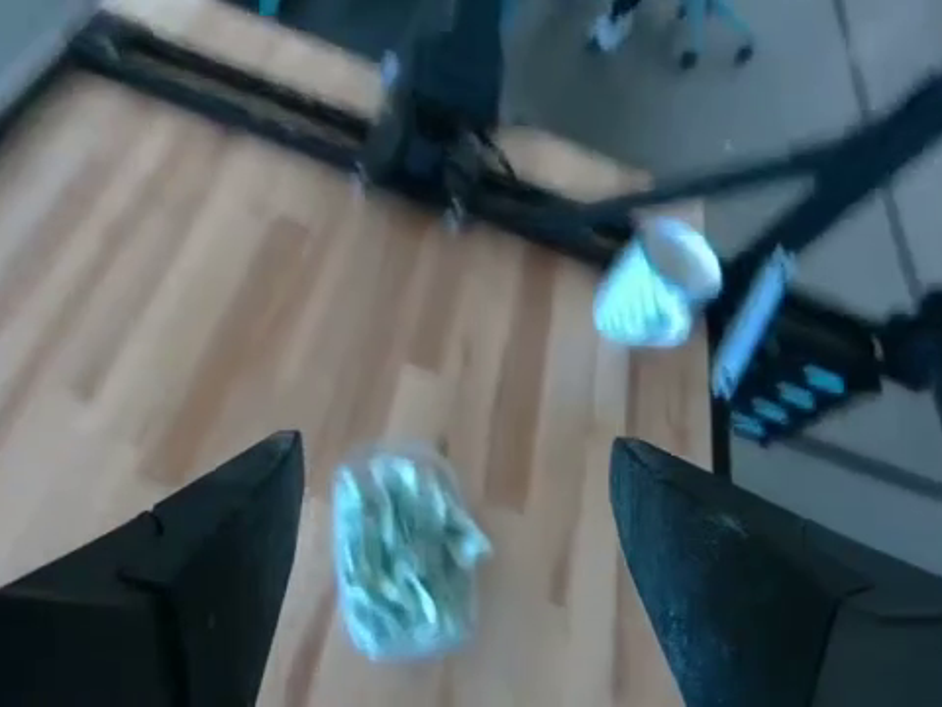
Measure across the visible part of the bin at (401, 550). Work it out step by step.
True size ≈ 11.0 cm
Edge pixels: (334, 553), (489, 553)
Size in the image = 489 − 334 = 155 px
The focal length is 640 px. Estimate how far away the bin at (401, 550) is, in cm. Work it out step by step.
Distance = focal length × true size ÷ size in the image = 640 × 11.0 ÷ 155 = 45.4 cm
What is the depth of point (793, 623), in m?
0.07
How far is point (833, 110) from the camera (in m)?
2.73
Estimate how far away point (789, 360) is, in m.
0.75
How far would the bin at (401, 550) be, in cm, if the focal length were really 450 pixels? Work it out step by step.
Distance = focal length × true size ÷ size in the image = 450 × 11.0 ÷ 155 = 31.9 cm
